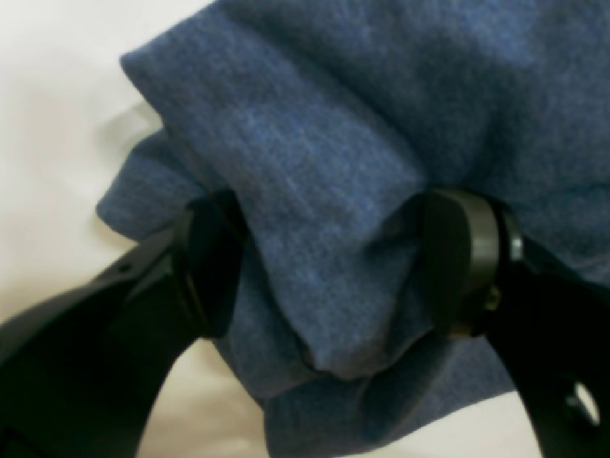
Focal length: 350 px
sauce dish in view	False
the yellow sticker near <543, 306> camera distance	No yellow sticker visible
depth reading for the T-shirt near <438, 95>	3.2 in
